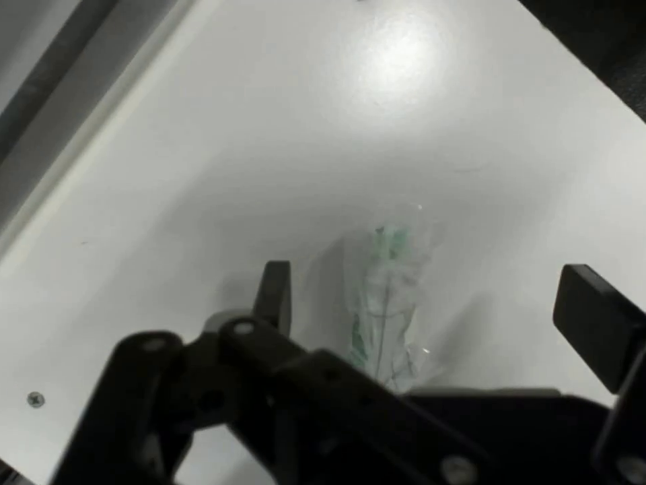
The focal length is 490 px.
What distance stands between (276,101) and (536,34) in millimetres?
100

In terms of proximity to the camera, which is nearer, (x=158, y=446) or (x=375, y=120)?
(x=158, y=446)

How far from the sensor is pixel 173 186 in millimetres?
204

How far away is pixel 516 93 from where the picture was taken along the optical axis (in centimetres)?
18.6

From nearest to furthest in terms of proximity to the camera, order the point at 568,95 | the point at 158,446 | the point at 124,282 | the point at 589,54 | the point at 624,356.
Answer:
the point at 158,446
the point at 624,356
the point at 568,95
the point at 124,282
the point at 589,54

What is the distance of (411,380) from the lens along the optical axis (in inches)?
8.36

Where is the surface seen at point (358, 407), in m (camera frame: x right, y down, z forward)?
(0.006, 0.028, 0.083)

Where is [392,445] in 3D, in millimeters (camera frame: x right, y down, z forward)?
(10, 30, 72)

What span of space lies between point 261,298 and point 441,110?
0.107 metres

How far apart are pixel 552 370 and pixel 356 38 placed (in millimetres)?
157

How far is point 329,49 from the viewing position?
0.618 feet

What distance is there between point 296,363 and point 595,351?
0.091 meters

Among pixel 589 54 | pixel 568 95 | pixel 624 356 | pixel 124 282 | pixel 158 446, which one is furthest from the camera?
pixel 589 54

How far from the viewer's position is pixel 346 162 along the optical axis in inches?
7.73

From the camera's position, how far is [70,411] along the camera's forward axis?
0.229 meters

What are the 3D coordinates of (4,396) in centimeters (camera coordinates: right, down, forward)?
(-14.7, 7.1, 23.0)

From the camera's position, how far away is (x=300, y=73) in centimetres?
19.1

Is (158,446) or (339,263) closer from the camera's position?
(158,446)

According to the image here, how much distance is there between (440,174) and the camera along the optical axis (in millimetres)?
194

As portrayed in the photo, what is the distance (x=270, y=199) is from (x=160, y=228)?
4.8 cm

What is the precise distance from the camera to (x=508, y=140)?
19.0 cm

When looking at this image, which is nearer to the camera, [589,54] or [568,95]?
[568,95]

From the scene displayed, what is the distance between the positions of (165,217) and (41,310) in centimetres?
7.3
